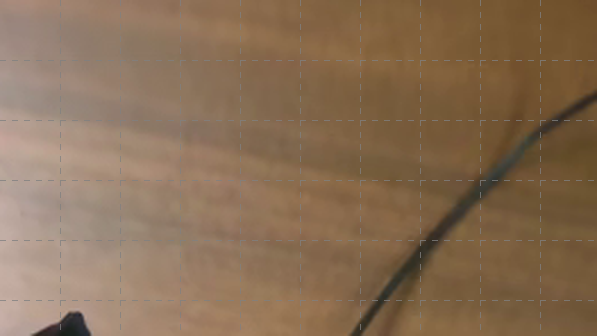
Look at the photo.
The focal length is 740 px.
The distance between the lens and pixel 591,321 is 0.309 meters.
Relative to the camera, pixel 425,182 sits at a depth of 0.336 meters.
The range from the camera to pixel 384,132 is 0.346 meters.
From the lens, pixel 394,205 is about 0.335 meters away.
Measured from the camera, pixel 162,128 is 0.359 meters away.
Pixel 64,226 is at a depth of 0.351 meters.
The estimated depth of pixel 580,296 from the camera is 0.312 meters.
